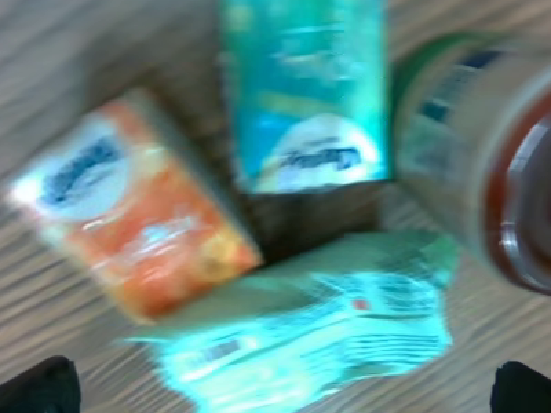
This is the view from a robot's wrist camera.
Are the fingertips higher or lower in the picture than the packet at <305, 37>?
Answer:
The fingertips are lower in the picture.
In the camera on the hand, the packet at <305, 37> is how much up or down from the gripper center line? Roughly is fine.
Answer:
That's 7 centimetres up, gripper frame.
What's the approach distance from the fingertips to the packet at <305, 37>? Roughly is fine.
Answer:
Around 7 centimetres forward.
